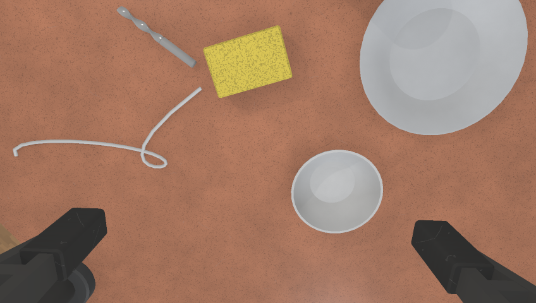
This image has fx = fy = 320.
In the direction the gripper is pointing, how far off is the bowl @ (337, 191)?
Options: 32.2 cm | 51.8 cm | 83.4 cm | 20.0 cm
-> 32.2 cm
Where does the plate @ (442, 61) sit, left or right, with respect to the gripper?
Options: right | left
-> right
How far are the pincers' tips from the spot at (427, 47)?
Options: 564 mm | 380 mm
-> 380 mm
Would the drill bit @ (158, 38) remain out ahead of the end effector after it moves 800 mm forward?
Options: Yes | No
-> No
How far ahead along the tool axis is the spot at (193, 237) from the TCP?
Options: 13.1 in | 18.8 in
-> 13.1 in
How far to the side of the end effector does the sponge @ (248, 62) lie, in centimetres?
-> Left 1.9 cm.
